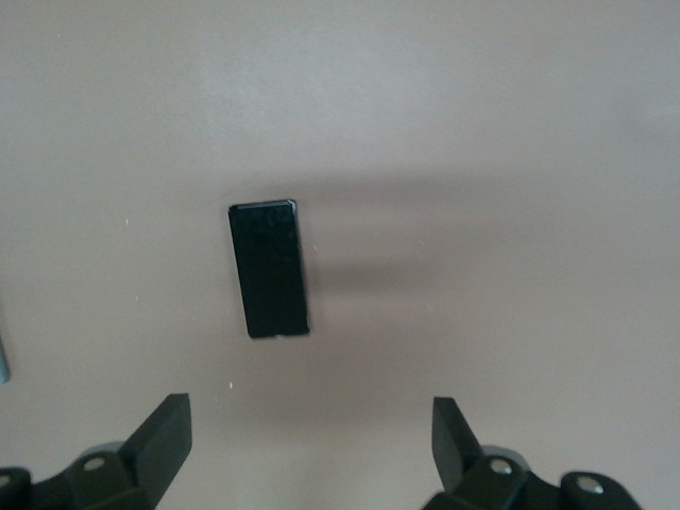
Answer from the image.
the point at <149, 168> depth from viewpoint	0.431 m.
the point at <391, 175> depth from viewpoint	0.436 m.
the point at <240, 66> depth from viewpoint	0.405 m.
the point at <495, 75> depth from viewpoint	0.410 m.
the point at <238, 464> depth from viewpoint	0.537 m.
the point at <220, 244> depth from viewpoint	0.455 m.
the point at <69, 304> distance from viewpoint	0.472 m.
